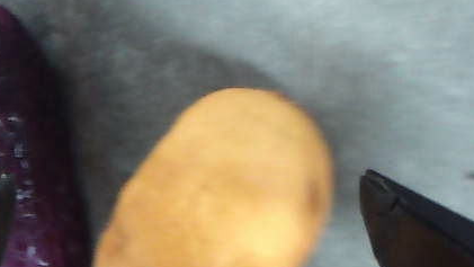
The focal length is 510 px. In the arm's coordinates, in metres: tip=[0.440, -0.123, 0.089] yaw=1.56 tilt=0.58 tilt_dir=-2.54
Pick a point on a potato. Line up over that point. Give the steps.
Potato: pixel (215, 222)
Going straight down, the gripper lands at: (208, 185)
Offset right in the image: about 0.002 m
Offset up in the image: about -0.010 m
Image right, in the arm's axes = (cos(yaw), sin(yaw)) = (cos(1.56), sin(1.56)) = (0.011, 1.000)
Image up, in the arm's axes = (-sin(yaw), cos(yaw)) = (-1.000, 0.011)
Move = offset right * image right + offset up * image up = 0.002 * (0.011, 1.000) + (-0.010) * (-1.000, 0.011) = (0.010, 0.002) m
New position = tip + move = (0.440, -0.123) + (0.010, 0.002) = (0.450, -0.121) m
Distance to move = sqrt(0.010^2 + 0.002^2) = 0.010 m
Already lined up (within 0.02 m)? 0.010 < 0.02, so yes
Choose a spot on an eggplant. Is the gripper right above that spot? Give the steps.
Eggplant: pixel (14, 154)
Going straight down, the gripper lands at: (208, 185)
Offset right in the image: about -0.084 m
Offset up in the image: about 0.009 m
Image right, in the arm's axes = (cos(yaw), sin(yaw)) = (cos(1.56), sin(1.56)) = (0.011, 1.000)
Image up, in the arm's axes = (-sin(yaw), cos(yaw)) = (-1.000, 0.011)
Move = offset right * image right + offset up * image up = -0.084 * (0.011, 1.000) + 0.009 * (-1.000, 0.011) = (-0.010, -0.084) m
New position = tip + move = (0.440, -0.123) + (-0.010, -0.084) = (0.430, -0.207) m
Distance to move = sqrt((-0.010)^2 + (-0.084)^2) = 0.085 m
Lined up (within 0.02 m)? 0.085 >= 0.02, so no
